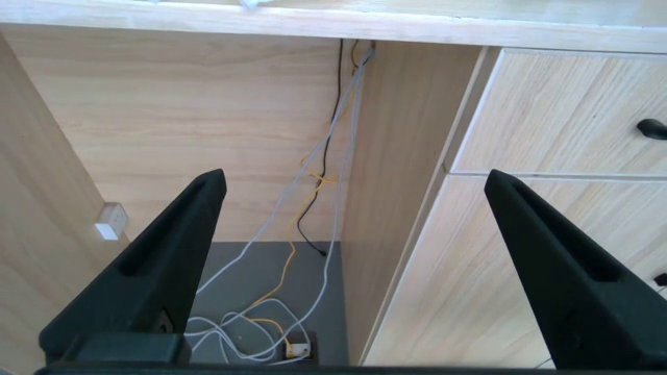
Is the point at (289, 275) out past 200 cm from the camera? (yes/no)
No

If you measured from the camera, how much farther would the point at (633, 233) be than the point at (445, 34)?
Roughly 23.3 cm

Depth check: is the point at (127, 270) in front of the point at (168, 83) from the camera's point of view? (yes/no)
Yes

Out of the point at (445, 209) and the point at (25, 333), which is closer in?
The point at (445, 209)

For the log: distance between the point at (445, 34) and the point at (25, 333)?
Roughly 99.3 cm

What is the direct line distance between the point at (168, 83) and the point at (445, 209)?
Roughly 66.0 cm

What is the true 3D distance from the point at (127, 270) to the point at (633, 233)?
Roughly 61.5 cm

